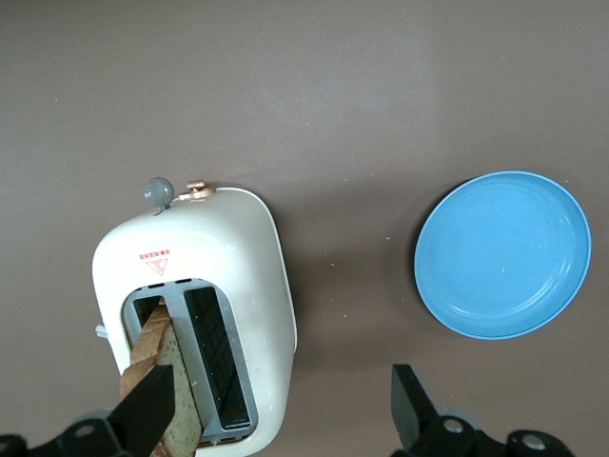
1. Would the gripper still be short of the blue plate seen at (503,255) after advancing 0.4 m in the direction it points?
no
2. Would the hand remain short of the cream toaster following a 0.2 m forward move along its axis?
no
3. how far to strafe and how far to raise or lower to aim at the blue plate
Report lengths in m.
0.241 right / 0.011 up
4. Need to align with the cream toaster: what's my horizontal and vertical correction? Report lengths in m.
0.039 left / 0.032 up
